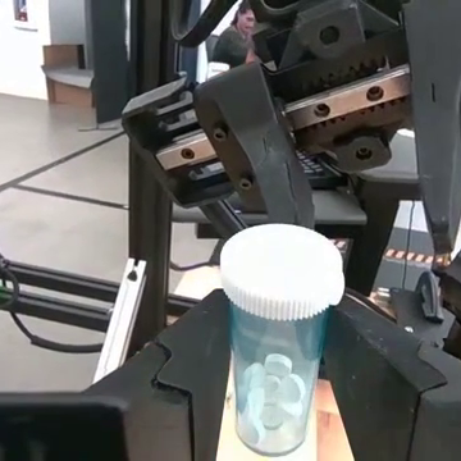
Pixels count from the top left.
How wide must the gripper open to fit around the white cap (cm)? 2.6 cm
Depth reading at the white cap (cm)? 8.7 cm
